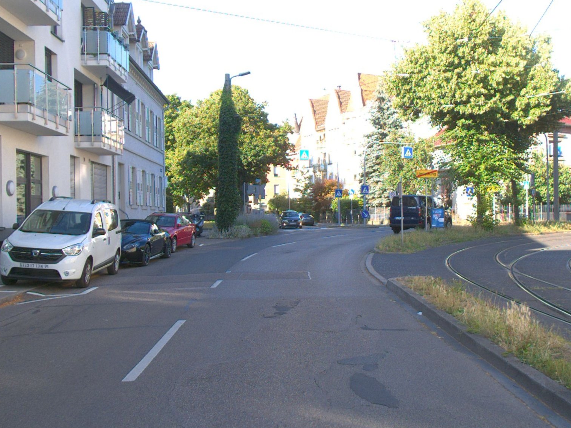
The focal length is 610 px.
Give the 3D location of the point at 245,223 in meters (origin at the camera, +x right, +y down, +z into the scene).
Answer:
(-2.32, 0.53, 35.05)

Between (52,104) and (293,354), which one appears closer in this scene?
(293,354)

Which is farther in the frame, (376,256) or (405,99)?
(405,99)

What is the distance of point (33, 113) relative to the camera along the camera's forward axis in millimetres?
15978

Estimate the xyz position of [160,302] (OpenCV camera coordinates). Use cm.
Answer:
(-227, 153, 1113)

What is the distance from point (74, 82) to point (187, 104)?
50564mm

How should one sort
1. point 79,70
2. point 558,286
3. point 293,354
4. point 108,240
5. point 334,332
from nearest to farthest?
point 293,354
point 334,332
point 558,286
point 108,240
point 79,70

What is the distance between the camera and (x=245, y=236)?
32.0 metres

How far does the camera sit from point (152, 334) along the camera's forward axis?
8.20 m

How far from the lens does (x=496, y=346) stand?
6517 millimetres

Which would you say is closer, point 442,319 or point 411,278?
point 442,319

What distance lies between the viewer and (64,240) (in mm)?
12964

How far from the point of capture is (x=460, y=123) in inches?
1215

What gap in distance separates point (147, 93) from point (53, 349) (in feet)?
96.3

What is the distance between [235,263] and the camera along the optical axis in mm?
18268

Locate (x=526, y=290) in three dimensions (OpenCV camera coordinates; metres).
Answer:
(4.43, 1.35, 11.06)

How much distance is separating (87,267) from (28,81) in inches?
232

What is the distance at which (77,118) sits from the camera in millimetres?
22014

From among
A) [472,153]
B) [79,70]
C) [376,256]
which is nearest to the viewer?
[376,256]

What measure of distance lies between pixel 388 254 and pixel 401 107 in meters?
15.3

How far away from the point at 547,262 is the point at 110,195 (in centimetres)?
1834

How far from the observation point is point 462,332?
7.36 meters

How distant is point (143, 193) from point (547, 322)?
2926 centimetres
